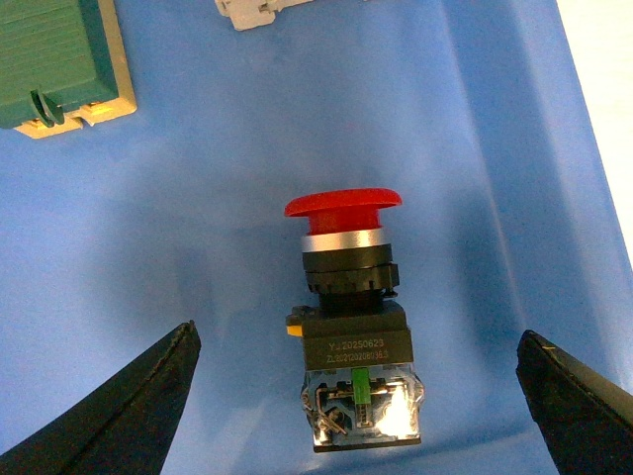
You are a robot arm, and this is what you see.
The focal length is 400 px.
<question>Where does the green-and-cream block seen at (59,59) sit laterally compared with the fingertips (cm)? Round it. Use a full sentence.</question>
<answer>The lateral move that lines the hand up with the green-and-cream block seen at (59,59) is 9 centimetres left.</answer>
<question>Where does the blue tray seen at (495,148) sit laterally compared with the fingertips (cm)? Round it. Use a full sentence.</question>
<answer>The lateral move that lines the hand up with the blue tray seen at (495,148) is 5 centimetres right.</answer>
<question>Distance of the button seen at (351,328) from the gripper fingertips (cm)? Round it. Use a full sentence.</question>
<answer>The button seen at (351,328) sits 1 centimetre from the gripper's fingertips.</answer>
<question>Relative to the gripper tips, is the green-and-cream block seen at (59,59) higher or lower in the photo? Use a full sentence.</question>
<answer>In the photo, the green-and-cream block seen at (59,59) appears higher than the gripper tips.</answer>
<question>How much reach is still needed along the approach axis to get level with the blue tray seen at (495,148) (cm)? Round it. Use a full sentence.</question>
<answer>Ignoring sideways offset, the blue tray seen at (495,148) is ahead of the fingertips along the gripper's axis by 6 centimetres.</answer>
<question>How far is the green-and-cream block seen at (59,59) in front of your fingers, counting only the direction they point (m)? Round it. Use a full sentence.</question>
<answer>Projected onto the approach axis, the distance from the fingertips to the green-and-cream block seen at (59,59) comes to 0.06 metres.</answer>
